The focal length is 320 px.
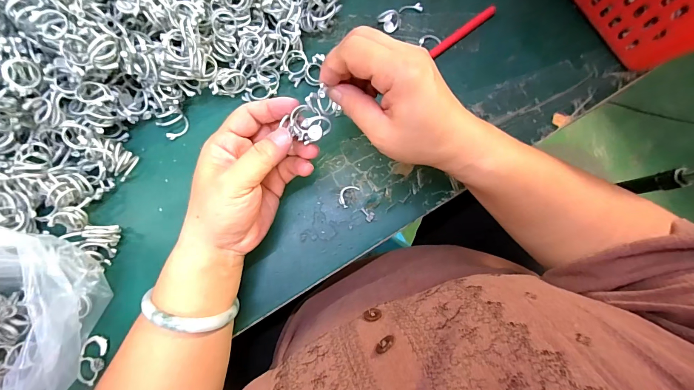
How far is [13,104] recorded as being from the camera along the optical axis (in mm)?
267

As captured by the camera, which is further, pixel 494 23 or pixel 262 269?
pixel 494 23

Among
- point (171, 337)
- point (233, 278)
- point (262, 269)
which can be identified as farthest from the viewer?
point (262, 269)

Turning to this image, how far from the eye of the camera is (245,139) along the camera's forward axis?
246mm

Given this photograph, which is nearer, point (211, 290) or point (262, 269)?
point (211, 290)

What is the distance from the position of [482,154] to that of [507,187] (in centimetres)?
3.1

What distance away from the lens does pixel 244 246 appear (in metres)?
0.243

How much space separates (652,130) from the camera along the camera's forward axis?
1.093 meters

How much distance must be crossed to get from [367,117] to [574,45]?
0.878 feet

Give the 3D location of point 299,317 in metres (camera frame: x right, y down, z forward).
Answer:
(-0.051, 0.131, 0.344)

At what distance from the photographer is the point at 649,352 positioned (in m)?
0.153

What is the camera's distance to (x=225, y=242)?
0.229 metres

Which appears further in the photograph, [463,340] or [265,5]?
[265,5]

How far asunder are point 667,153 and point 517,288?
135.6 centimetres

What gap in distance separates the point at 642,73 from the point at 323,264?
37.1 cm

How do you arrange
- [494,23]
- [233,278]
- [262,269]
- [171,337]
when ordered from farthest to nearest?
[494,23] → [262,269] → [233,278] → [171,337]

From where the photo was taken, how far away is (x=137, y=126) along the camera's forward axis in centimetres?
30.9

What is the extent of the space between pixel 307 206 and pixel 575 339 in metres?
0.218

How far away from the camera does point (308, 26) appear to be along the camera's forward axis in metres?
0.324

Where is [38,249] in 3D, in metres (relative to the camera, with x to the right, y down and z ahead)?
(-0.220, 0.039, 0.230)

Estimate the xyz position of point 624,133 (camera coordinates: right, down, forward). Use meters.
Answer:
(0.976, -0.218, 1.135)

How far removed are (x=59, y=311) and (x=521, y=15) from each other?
49.0 cm

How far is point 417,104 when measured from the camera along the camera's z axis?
0.649 ft
